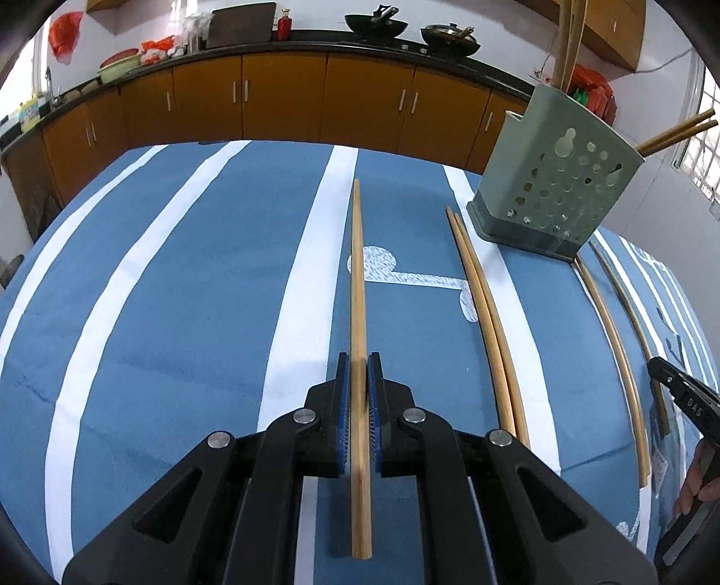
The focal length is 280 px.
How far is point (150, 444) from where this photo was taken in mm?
85

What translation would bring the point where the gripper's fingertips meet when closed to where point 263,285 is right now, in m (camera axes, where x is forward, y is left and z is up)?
(0.023, 0.055, 0.039)

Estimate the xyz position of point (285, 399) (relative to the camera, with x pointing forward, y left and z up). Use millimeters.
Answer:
(115, 33, -48)

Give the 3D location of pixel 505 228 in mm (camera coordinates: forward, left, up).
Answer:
(211, -125, 54)

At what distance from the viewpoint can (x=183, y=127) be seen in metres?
1.00

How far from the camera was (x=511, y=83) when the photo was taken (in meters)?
1.25

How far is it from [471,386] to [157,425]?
158 mm

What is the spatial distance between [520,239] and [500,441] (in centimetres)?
20.8

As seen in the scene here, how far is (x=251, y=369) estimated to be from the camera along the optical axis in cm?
12.1

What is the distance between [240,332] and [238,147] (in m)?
0.24

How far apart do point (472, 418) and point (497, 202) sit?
0.17 metres

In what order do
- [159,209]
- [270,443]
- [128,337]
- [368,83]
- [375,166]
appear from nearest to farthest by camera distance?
1. [270,443]
2. [128,337]
3. [159,209]
4. [375,166]
5. [368,83]

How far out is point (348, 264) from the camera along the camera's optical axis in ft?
0.57

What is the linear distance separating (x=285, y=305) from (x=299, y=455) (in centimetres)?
9.5

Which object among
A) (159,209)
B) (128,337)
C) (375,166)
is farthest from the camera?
(375,166)

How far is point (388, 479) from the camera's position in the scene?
0.10 meters

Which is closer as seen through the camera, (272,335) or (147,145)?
(272,335)

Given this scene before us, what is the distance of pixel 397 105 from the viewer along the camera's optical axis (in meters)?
1.04

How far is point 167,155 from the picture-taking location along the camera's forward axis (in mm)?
250

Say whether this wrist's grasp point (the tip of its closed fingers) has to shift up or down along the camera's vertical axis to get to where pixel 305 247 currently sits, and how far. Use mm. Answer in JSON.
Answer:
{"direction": "up", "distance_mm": 64}

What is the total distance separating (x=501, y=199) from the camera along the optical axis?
0.19m

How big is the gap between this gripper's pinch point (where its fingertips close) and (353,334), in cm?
1.6

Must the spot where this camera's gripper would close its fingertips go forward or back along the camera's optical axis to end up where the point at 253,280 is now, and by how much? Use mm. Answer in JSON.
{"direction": "forward", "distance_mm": 24}

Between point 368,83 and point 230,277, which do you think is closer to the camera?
point 230,277

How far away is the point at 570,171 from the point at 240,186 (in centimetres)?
27.7

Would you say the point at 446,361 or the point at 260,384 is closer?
the point at 260,384

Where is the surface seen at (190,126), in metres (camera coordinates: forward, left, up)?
(1.009, 0.839, 0.824)
